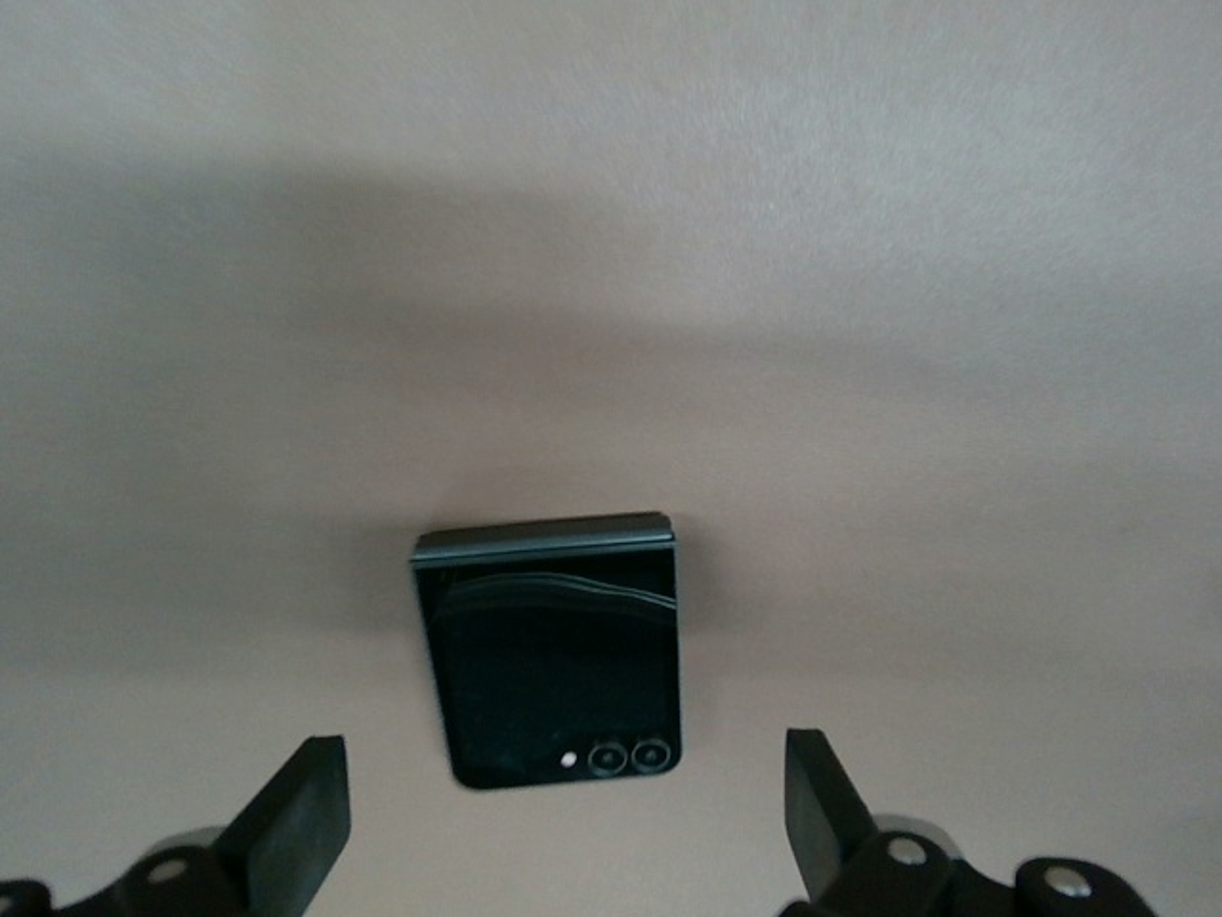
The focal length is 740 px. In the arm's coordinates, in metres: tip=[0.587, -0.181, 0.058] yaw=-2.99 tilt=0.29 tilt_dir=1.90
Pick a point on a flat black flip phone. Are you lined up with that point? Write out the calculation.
Flat black flip phone: at (550, 650)
Going straight down, the gripper lands at: (570, 623)
Gap right in the image ≈ -0.006 m
Gap up in the image ≈ -0.009 m
Image right, in the arm's axes = (cos(yaw), sin(yaw)) = (cos(-2.99), sin(-2.99)) = (-0.989, -0.151)
Image up, in the arm's axes = (-sin(yaw), cos(yaw)) = (0.151, -0.989)
Move = gap right × image right + gap up × image up = -0.006 × (-0.989, -0.151) + (-0.009) × (0.151, -0.989) = (0.005, 0.010) m
New position = tip + move = (0.587, -0.181) + (0.005, 0.010) = (0.592, -0.171) m
Length of the move = √(0.005² + 0.010²) = 0.011 m
Lined up (within 0.02 m)? 0.011 < 0.02, so yes
